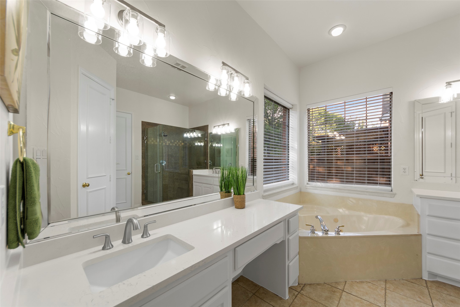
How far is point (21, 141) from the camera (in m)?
0.557
